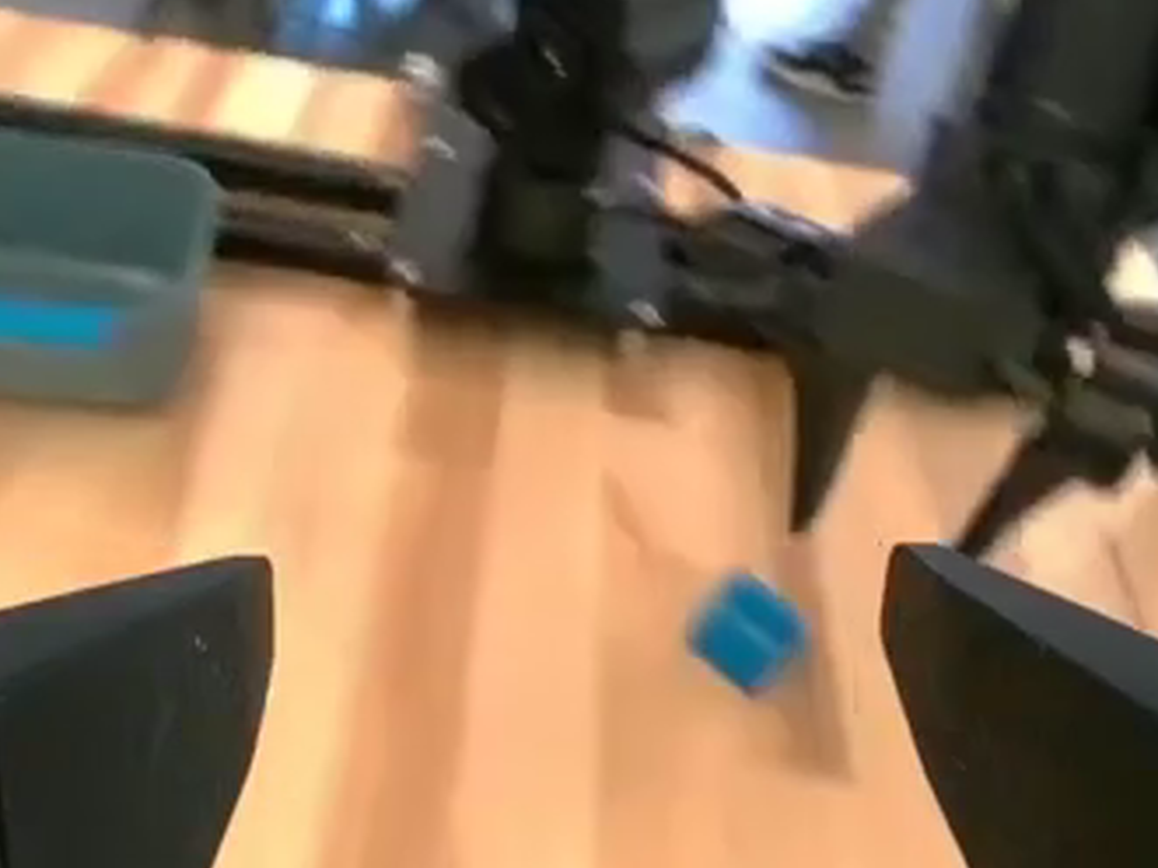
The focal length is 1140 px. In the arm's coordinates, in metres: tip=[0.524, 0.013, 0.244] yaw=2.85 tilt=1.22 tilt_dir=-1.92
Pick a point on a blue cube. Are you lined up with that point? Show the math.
Blue cube: pixel (746, 638)
Where the gripper would land, going straight down: below the image
Gap right in the image ~ 0.118 m
Gap up in the image ~ 0.175 m
Image right, in the arm's axes = (cos(yaw), sin(yaw)) = (cos(2.85), sin(2.85)) = (-0.958, 0.287)
Image up, in the arm's axes = (-sin(yaw), cos(yaw)) = (-0.287, -0.958)
Move = gap right * image right + gap up * image up = 0.118 * (-0.958, 0.287) + 0.175 * (-0.287, -0.958) = (-0.163, -0.134) m
New position = tip + move = (0.524, 0.013) + (-0.163, -0.134) = (0.361, -0.121) m
Length of the move = sqrt((-0.163)**2 + (-0.134)**2) = 0.211 m
Lined up (within 0.02 m)? 0.211 >= 0.02, so no
